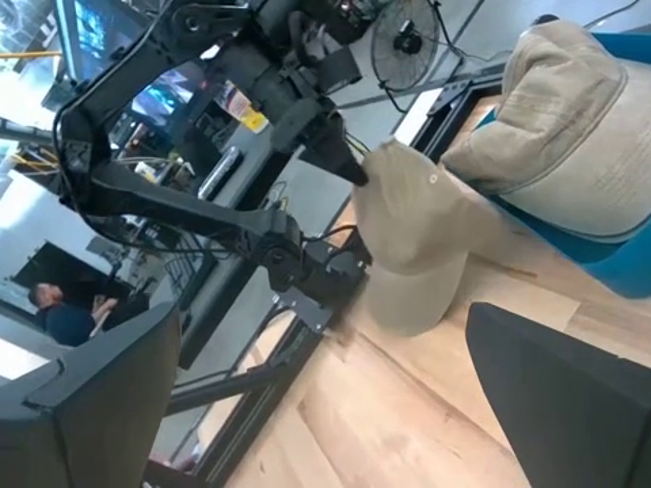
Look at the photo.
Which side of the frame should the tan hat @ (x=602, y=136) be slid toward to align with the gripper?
left
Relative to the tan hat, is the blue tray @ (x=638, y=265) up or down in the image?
down
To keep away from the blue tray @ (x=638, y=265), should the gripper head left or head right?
left
